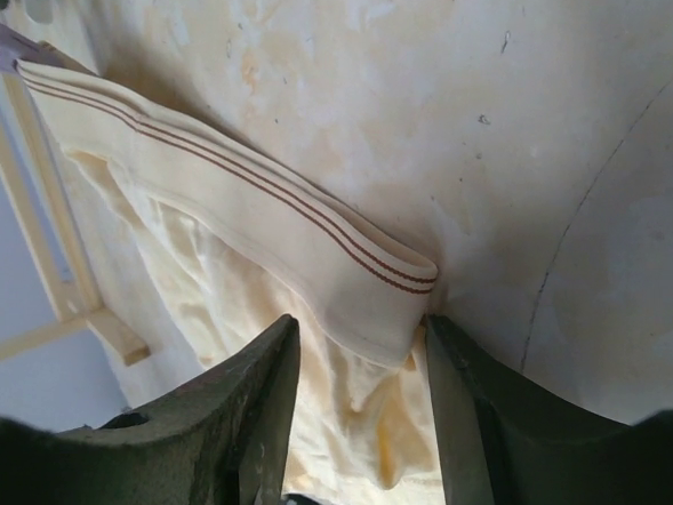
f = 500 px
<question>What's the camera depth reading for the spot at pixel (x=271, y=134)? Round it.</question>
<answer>19cm</answer>
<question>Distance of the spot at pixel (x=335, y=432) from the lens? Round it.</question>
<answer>17cm</answer>
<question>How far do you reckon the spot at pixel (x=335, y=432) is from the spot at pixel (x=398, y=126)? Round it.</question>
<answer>10cm</answer>
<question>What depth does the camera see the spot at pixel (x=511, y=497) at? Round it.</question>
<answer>6cm</answer>
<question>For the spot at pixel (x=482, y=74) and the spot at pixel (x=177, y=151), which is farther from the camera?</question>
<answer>the spot at pixel (x=177, y=151)</answer>
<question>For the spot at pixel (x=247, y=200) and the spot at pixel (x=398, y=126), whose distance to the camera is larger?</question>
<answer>the spot at pixel (x=247, y=200)</answer>
